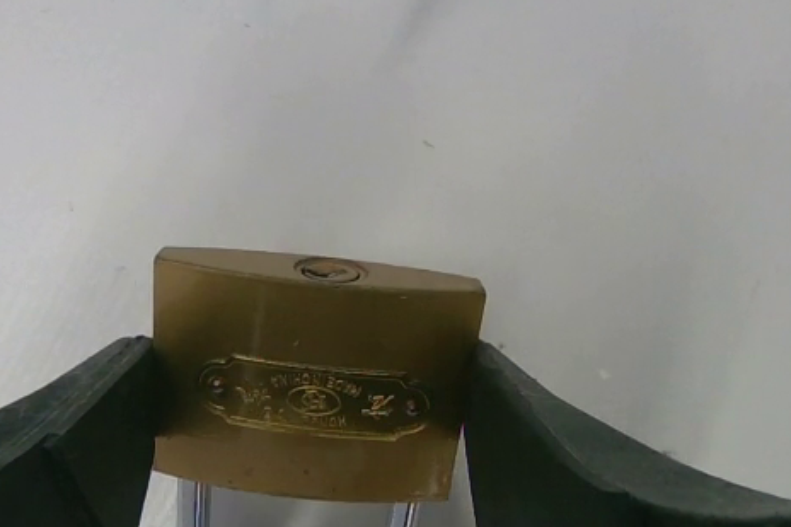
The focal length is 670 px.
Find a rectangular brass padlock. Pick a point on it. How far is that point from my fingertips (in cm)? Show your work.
Where the fingertips would meet: at (312, 352), depth ≈ 15.0 cm
Rectangular brass padlock: at (312, 370), depth ≈ 13.4 cm
Ahead = object depth − fingertip depth = 13.4 − 15.0 = -1.6 cm
Right of the fingertips ≈ 0.1 cm
Down from the fingertips ≈ 0.2 cm
Straight-line distance = √(ahead² + right² + down²) = √((-1.6)² + 0.1² + 0.2²) = 1.6 cm
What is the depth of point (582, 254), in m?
0.186
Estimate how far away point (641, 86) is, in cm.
19.5
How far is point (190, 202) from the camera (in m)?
0.196
